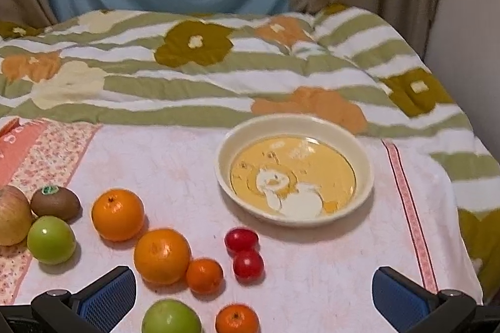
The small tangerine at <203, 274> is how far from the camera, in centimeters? 34.4 centimeters.
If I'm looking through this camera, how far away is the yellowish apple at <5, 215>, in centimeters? 35.5 centimeters.
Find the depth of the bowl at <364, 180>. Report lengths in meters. 0.449 meters.
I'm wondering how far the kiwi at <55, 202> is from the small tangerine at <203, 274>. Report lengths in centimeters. 20.6 centimeters.
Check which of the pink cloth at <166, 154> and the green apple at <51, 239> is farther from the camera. The pink cloth.
